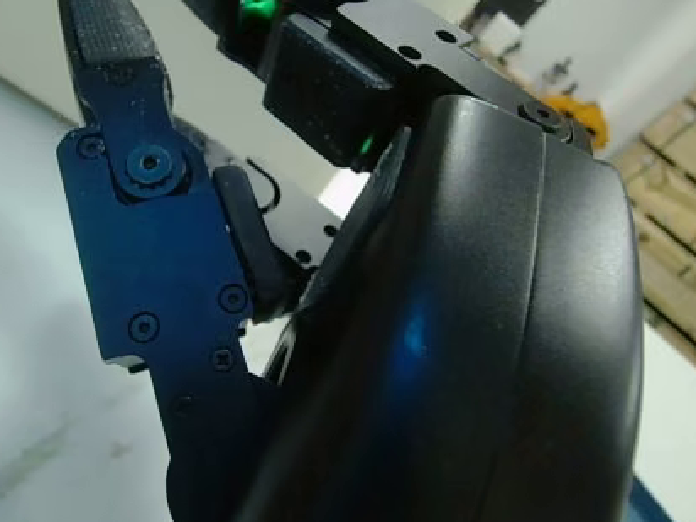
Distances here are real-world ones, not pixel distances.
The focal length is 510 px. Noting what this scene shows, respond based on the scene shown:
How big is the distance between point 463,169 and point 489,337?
0.022 metres

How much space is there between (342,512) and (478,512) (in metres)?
0.013

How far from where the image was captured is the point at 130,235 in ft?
0.238

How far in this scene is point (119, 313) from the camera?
7.1 centimetres

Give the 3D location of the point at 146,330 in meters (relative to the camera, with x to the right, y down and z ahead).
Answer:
(-0.029, 0.010, 0.071)

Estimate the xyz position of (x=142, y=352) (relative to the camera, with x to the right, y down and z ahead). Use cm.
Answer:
(-2.9, 1.3, 7.1)

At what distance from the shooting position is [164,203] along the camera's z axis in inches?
2.93

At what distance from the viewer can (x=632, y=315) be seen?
0.217 ft

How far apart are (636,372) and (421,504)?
0.097ft

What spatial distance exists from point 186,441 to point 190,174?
1.53 inches

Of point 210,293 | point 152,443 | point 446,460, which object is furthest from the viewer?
point 152,443

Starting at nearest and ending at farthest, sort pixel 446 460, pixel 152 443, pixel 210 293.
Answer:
pixel 446 460, pixel 210 293, pixel 152 443

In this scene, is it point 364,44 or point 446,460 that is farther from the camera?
point 364,44

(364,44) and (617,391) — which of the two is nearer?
(617,391)

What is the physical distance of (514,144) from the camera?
0.240 feet

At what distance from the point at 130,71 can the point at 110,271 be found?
3.2 centimetres

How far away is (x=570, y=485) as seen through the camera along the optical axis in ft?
0.185

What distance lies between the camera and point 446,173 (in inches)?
2.58

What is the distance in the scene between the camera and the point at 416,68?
0.271 feet

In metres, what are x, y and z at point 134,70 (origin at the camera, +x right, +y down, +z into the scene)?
(-0.034, -0.031, 0.076)

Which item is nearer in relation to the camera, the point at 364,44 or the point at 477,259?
the point at 477,259

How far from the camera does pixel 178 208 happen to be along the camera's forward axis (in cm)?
7.5

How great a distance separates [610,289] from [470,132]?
0.084 ft
